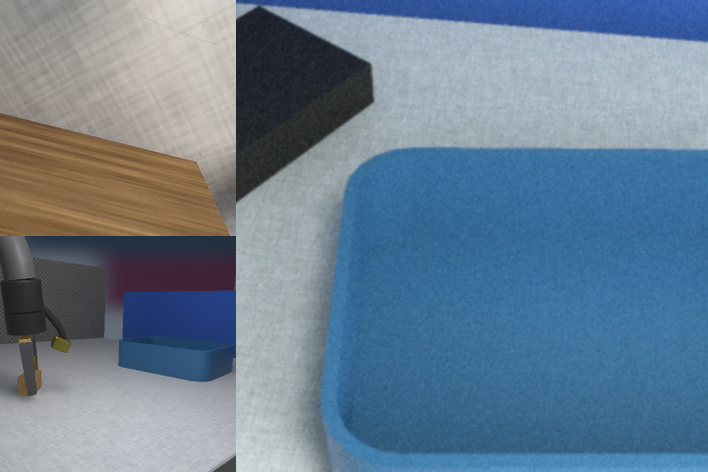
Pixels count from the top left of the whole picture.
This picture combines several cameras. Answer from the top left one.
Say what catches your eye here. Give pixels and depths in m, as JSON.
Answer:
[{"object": "block", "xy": [49, 185], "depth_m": 0.066}]

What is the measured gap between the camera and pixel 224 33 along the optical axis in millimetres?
82

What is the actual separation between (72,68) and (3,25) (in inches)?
0.86

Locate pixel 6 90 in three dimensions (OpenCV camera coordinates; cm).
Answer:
(-3.3, -0.8, 8.8)

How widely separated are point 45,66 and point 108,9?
0.023 m

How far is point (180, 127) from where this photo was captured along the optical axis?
0.092 meters

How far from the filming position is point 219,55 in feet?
0.277

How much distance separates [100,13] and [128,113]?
0.029 metres

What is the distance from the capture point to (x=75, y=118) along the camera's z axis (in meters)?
0.091

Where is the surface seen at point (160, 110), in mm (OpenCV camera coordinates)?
(12, -2, 90)

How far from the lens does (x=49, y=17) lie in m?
0.080

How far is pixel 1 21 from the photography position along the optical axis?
8.1 cm

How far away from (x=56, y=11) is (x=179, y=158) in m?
0.055

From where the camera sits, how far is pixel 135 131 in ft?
0.304

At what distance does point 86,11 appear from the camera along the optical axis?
0.262 ft
